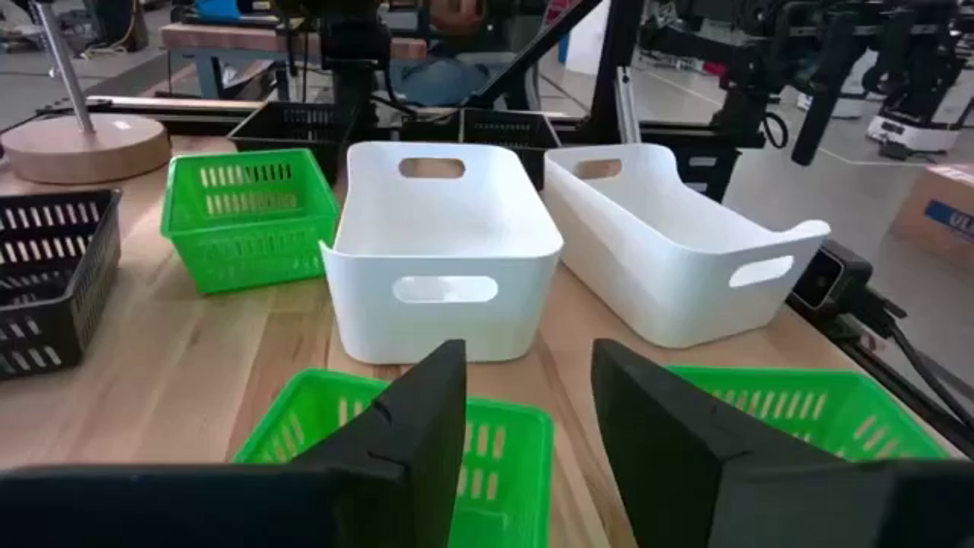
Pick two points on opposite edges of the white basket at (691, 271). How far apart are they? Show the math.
Physical size: about 19.7 cm
Edge pixels: (545, 191), (780, 302)
Size in pixels = sqrt((780 - 545)^2 + (302 - 191)^2) = 260 px
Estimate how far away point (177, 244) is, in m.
0.314
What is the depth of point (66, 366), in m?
0.276
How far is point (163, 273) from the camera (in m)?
0.364
